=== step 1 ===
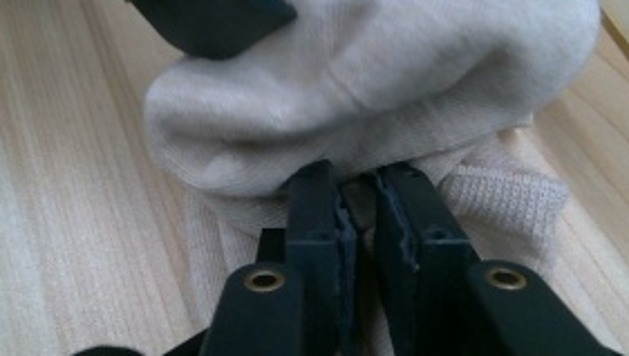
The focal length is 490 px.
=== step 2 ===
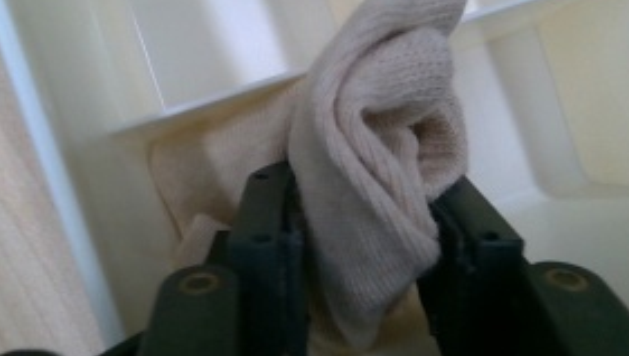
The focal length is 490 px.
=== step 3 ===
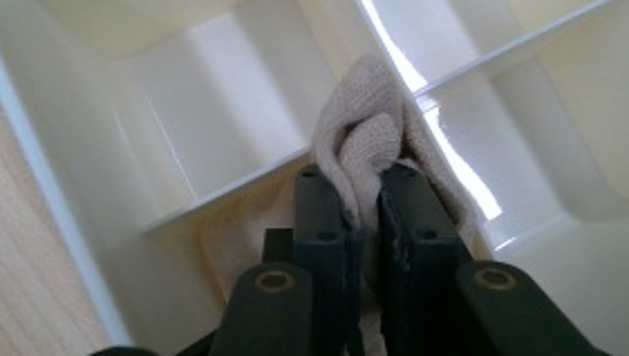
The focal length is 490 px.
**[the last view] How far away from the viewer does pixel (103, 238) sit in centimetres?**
8.0 cm

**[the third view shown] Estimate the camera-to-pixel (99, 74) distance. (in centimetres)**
13.7 cm

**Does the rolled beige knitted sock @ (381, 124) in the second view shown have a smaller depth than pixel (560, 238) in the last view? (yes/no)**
yes

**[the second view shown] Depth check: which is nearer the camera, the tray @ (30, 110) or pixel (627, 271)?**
the tray @ (30, 110)

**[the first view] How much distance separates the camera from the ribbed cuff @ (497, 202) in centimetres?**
9.4 cm

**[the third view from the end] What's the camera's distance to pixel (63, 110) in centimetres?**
12.1 cm

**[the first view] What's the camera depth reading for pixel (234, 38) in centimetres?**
7.1 cm

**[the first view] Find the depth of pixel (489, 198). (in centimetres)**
9.5 cm

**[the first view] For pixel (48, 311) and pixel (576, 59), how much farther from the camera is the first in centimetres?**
2.7 cm

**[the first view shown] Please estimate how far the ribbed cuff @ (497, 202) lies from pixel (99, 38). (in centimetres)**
10.8 cm

